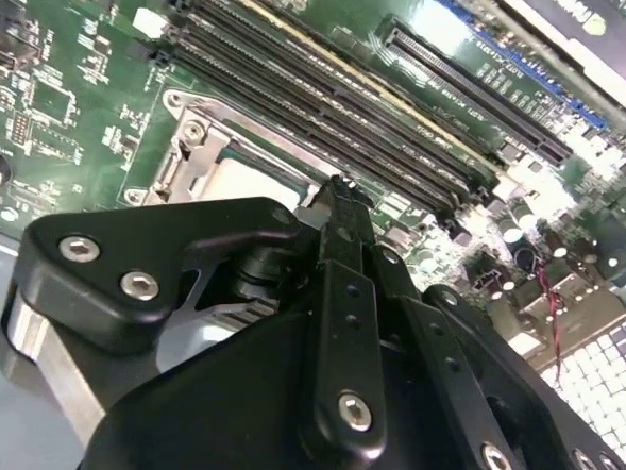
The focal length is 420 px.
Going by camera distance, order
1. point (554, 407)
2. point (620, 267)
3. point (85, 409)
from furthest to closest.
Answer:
1. point (620, 267)
2. point (554, 407)
3. point (85, 409)

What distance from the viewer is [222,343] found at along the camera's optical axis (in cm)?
7.4

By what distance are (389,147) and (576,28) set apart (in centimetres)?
9.3

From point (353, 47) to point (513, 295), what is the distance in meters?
0.15

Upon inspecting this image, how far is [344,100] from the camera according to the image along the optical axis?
165 millimetres

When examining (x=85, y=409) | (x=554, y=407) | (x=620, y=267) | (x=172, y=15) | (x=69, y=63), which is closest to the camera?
(x=85, y=409)

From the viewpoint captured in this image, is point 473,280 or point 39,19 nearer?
point 39,19

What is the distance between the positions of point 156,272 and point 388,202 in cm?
14.0

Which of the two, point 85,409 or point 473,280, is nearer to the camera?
point 85,409

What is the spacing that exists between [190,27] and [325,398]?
0.14 m

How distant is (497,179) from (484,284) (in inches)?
2.36

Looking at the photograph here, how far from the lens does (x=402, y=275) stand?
118 millimetres

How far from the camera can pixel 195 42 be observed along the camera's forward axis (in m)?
0.15

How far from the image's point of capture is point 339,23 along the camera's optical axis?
0.15 meters

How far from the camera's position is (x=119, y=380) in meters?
0.07

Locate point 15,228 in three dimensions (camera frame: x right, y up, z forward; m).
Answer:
(-0.156, 0.004, 0.218)

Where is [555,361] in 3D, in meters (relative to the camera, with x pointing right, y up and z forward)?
(0.117, -0.061, 0.204)

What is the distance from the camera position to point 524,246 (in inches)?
7.97

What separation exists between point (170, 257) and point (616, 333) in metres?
0.20

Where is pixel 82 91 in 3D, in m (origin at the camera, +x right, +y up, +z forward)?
(-0.095, 0.059, 0.172)

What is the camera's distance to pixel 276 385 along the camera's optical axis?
0.229ft

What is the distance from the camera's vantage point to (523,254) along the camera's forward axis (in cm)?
19.9
